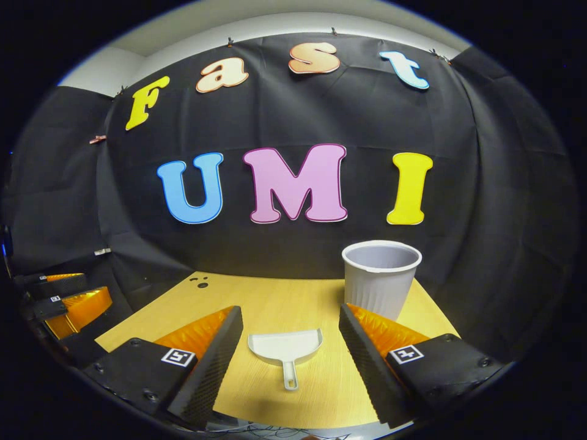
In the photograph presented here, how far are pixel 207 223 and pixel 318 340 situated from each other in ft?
2.193

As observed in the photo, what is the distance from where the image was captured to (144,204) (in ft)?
2.645

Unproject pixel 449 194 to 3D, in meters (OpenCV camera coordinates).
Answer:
(0.632, -0.121, 0.601)

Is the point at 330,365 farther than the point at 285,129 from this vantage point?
No

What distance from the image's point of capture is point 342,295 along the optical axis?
2.269 ft

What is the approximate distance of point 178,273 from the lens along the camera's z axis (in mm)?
907

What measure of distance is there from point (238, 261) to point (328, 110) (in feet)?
2.599

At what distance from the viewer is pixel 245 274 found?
857 millimetres

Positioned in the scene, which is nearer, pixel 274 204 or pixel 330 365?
pixel 330 365

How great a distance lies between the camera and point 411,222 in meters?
0.668

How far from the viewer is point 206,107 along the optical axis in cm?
62.3

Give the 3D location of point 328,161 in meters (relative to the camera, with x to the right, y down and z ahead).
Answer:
(0.120, -0.230, 0.645)

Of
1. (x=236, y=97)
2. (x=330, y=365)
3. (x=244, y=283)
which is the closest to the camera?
(x=330, y=365)

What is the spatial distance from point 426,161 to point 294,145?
0.501m

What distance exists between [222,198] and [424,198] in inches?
31.37

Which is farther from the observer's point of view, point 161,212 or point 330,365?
point 161,212

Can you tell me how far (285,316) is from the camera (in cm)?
58.4

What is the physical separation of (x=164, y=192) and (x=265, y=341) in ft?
2.681

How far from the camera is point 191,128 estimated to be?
2.171 ft

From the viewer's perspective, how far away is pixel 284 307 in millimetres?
644

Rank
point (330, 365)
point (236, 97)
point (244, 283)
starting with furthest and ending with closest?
1. point (244, 283)
2. point (236, 97)
3. point (330, 365)

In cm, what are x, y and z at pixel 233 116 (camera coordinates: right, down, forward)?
(-22.5, -45.3, 63.0)

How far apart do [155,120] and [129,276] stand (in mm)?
1036
